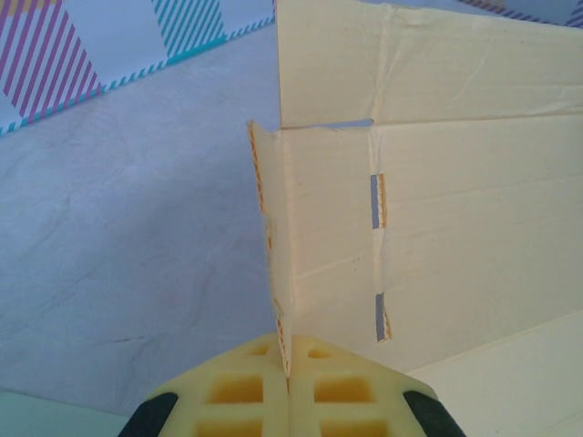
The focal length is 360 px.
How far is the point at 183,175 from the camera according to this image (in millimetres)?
301

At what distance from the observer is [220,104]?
36.3cm

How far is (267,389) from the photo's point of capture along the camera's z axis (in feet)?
0.215

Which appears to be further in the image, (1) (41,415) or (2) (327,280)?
(1) (41,415)

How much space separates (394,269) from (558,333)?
0.378 ft

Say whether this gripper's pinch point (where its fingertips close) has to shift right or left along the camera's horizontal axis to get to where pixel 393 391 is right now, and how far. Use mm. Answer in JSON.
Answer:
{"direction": "right", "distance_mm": 18}

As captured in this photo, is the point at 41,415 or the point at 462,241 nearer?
the point at 462,241

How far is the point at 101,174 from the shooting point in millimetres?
303

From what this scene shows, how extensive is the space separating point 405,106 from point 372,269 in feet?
0.193

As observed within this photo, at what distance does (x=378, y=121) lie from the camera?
12.2 cm

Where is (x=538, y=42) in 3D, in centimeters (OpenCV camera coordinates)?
(10.3, -7.3, 14.5)

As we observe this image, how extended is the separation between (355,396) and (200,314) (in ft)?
0.556

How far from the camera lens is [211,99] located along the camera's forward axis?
36.8 cm

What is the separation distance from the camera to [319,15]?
102 millimetres

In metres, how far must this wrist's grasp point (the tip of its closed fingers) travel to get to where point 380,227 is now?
0.058

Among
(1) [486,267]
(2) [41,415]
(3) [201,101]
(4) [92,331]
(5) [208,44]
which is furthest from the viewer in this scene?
(5) [208,44]

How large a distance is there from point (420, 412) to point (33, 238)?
0.293m

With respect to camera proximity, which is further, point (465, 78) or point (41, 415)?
point (41, 415)

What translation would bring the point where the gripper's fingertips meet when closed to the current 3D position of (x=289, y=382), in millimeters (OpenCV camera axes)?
(0, -5, -26)

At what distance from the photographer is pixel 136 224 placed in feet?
0.883

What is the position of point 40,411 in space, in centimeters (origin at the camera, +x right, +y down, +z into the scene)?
(-13.3, 10.3, 19.1)

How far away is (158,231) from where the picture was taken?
265 millimetres

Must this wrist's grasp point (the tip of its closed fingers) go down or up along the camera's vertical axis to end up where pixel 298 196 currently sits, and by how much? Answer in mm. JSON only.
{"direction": "up", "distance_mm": 42}

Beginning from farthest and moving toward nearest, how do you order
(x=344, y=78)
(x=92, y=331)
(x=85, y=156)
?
1. (x=85, y=156)
2. (x=92, y=331)
3. (x=344, y=78)

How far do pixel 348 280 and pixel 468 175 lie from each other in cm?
6.8

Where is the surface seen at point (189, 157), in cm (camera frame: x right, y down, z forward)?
(-8.6, -5.5, 31.5)
